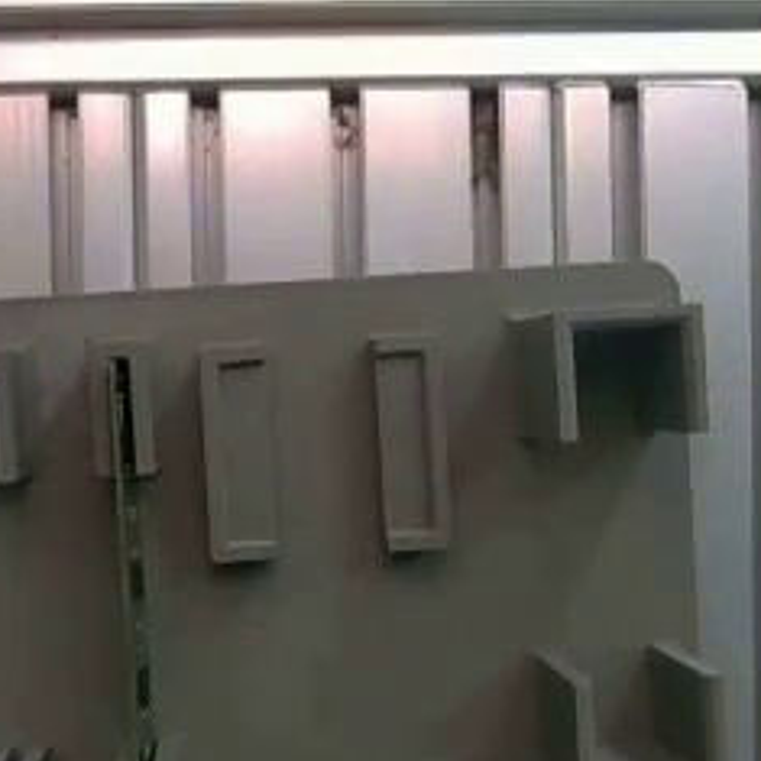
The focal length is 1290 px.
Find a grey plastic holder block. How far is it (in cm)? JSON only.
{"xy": [409, 370], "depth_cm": 34.7}
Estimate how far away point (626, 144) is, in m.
0.367
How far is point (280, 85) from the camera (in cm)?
36.3
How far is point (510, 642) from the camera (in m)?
0.357
